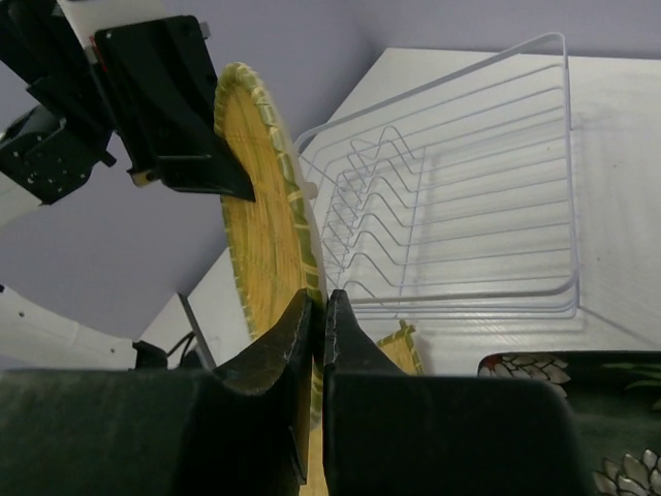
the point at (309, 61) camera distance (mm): 854
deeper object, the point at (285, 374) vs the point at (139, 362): point at (139, 362)
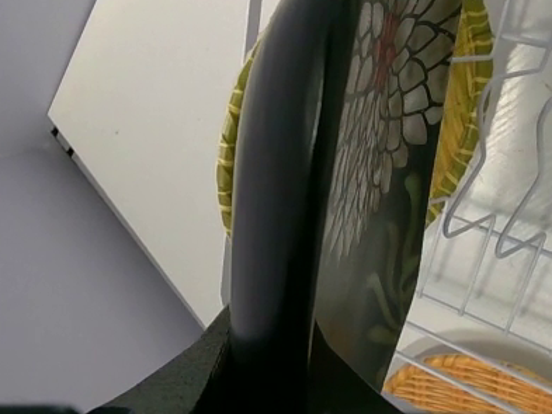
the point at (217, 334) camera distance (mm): 111
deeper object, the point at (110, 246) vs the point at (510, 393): point at (110, 246)
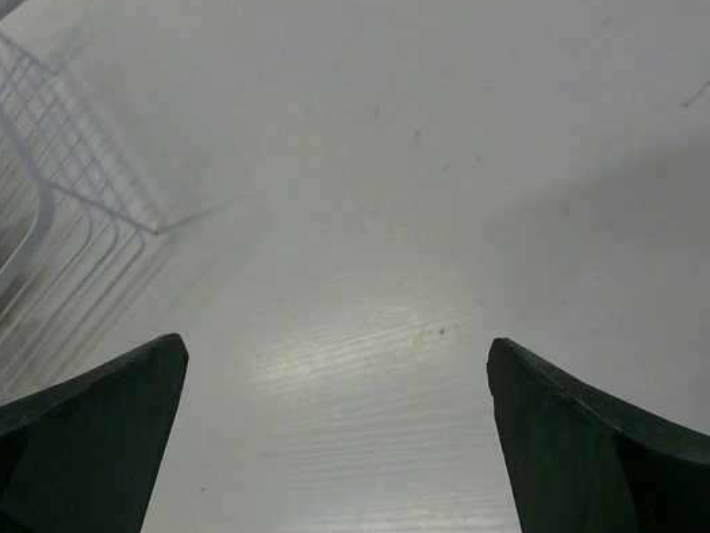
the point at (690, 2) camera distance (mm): 274
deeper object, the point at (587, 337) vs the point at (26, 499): point at (587, 337)
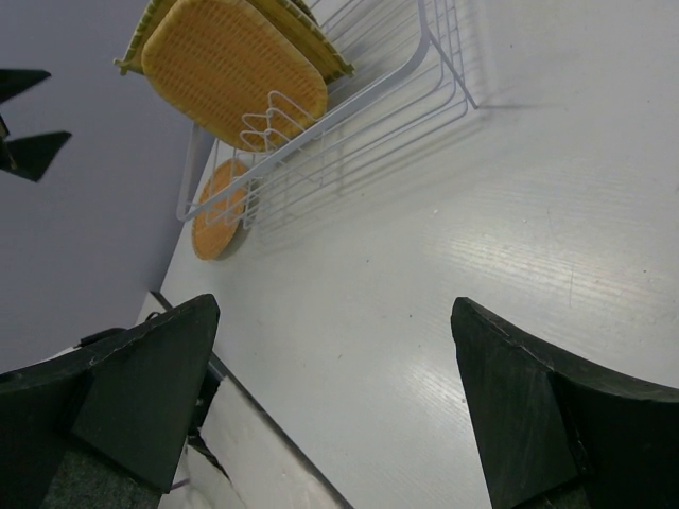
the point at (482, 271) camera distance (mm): 337
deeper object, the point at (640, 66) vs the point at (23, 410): point at (640, 66)
